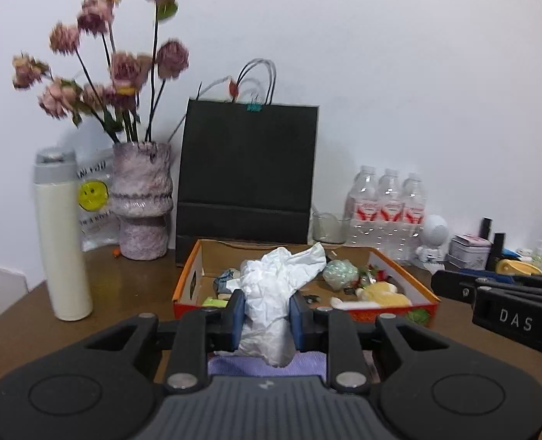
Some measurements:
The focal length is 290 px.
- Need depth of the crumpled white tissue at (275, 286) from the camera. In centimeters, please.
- 14.1 centimeters from the camera.
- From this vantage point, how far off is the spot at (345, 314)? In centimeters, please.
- I'd say 9.7 centimeters.
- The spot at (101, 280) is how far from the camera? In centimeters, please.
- Maybe 43.9 centimeters.
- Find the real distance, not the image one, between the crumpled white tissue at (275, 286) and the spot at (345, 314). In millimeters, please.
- Around 50 millimeters, point to point.
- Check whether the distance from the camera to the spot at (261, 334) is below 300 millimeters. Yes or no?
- yes
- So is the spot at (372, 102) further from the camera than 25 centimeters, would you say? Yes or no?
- yes
